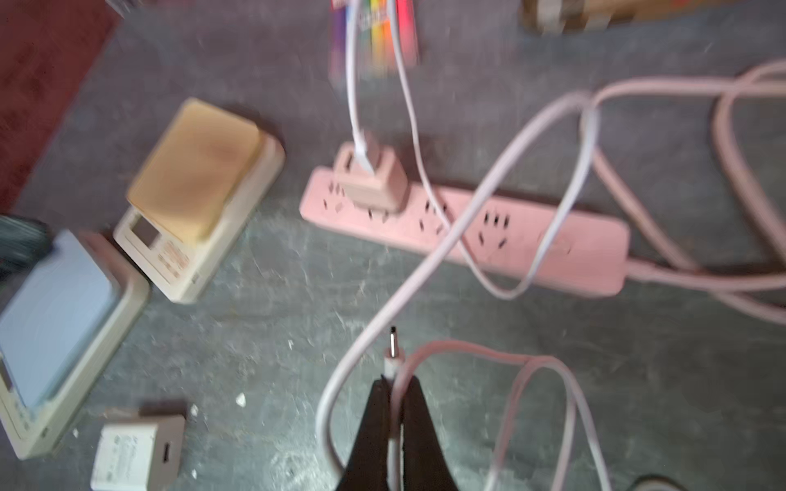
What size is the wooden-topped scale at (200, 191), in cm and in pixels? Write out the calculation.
Physical size ~ 17.7 cm
Edges: (144, 272), (244, 117)
Size in pixels = sqrt((244 - 144)**2 + (272 - 117)**2) = 184 px
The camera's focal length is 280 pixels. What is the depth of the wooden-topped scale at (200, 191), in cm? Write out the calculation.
Distance = focal length * physical size / size in pixels = 280 * 17.7 / 184 = 26.9 cm
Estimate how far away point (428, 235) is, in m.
0.198
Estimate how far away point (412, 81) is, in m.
0.275
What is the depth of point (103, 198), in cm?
36.1
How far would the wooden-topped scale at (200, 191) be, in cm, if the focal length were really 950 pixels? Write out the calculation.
Distance = focal length * physical size / size in pixels = 950 * 17.7 / 184 = 91.4 cm
